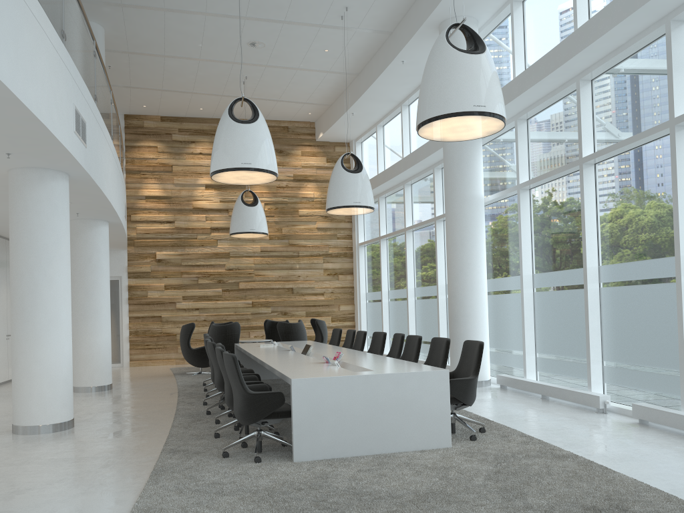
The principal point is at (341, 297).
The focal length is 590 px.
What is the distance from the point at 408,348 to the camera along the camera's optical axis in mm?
7856

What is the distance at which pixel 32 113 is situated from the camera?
16.7 feet

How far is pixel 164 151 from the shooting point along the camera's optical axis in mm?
15921

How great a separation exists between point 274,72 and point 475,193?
6.08m

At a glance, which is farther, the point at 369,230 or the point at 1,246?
the point at 369,230

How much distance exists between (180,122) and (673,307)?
13422 mm

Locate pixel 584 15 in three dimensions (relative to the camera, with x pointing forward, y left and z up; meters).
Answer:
(7.69, -3.15, 3.66)

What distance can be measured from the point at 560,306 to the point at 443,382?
370 cm

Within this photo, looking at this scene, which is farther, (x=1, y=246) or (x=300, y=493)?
(x=1, y=246)

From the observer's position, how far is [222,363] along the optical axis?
20.1 feet

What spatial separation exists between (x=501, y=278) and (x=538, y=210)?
1.55 m

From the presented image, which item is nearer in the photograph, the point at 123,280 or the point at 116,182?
the point at 116,182

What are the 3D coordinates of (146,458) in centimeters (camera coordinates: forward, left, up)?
(553, 182, -150)

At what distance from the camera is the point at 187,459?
540 cm

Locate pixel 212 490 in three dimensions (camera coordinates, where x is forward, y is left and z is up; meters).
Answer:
(4.42, 0.96, -1.44)

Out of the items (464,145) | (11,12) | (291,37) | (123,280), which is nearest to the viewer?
(11,12)

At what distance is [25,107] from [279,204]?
461 inches

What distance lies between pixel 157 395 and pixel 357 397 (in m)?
5.66

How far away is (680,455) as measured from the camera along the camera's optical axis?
16.7 feet

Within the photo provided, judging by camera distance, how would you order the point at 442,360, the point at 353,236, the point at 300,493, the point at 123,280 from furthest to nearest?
the point at 353,236
the point at 123,280
the point at 442,360
the point at 300,493

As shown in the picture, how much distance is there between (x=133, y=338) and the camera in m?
15.6

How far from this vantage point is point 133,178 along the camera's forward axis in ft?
51.7

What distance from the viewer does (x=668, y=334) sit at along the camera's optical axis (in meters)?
6.45
